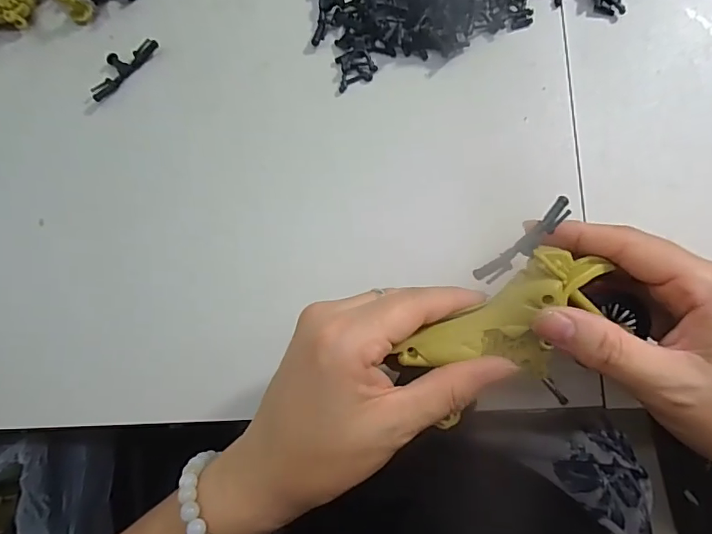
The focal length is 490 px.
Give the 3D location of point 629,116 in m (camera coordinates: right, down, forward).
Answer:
(0.153, -0.084, 0.269)

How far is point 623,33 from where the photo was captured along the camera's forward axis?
275 mm

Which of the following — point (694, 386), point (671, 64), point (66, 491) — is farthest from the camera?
point (66, 491)

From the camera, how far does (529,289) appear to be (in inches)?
7.80

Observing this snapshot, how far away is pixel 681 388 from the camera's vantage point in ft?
0.578

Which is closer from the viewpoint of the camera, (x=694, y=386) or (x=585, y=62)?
(x=694, y=386)

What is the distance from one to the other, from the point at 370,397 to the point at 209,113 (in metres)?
0.199

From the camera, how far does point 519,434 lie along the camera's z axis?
39.6 cm

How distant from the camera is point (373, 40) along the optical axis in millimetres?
283

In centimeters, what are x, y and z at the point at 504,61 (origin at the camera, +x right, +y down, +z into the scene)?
(8.6, -11.9, 28.1)

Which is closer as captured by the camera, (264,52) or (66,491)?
(264,52)

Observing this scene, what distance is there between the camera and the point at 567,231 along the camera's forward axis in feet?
0.672

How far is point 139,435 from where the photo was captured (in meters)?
0.486

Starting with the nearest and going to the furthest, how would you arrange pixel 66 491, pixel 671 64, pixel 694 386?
1. pixel 694 386
2. pixel 671 64
3. pixel 66 491

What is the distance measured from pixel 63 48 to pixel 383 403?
29.1 centimetres

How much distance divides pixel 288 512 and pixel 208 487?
41 mm

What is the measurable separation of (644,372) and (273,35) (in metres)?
0.264

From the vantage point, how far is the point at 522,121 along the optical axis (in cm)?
27.7

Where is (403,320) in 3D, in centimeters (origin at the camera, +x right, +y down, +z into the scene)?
(1.9, 2.1, 19.1)

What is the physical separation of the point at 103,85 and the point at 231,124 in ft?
0.266

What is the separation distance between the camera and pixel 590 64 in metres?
0.275

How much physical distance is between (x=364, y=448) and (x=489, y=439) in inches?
9.87
